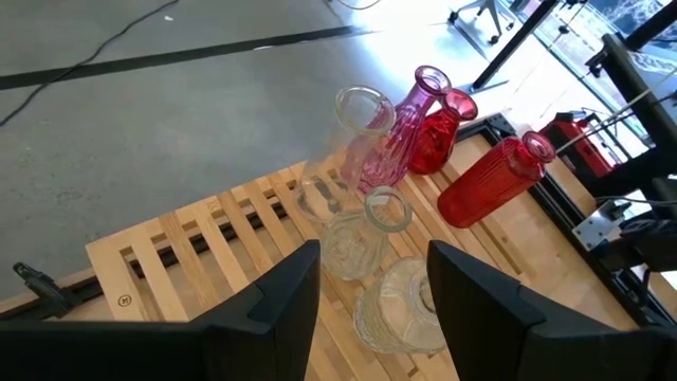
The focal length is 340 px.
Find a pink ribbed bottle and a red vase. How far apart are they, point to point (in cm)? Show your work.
Pink ribbed bottle: pixel (388, 158), depth ≈ 35.4 cm
Red vase: pixel (436, 139), depth ≈ 38.8 cm
Difference in the image plane ≈ 6.4 cm
Depth difference = 38.8 − 35.4 = 3.4 cm
Total distance = √(difference in the image plane² + depth difference²) = √(6.4² + 3.4²) = 7.2 cm
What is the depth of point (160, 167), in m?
1.43
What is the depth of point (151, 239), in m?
0.29
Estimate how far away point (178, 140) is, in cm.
151.9
